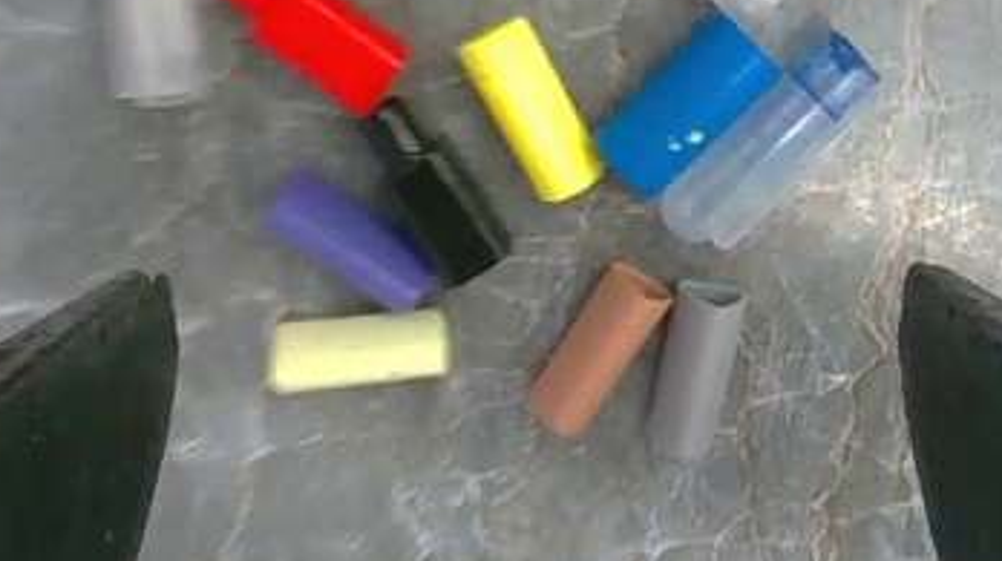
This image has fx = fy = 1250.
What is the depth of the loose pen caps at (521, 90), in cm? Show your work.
True size ≈ 3.1 cm
Edge pixels: (489, 31), (579, 195)
Size in pixels = √((579 − 489)² + (195 − 31)²) = 187 px
Distance = focal length × true size ÷ size in pixels = 1250 × 3.1 ÷ 187 = 20.7 cm
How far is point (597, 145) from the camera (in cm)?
20.9
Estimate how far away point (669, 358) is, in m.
0.222
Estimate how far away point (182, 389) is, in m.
0.230
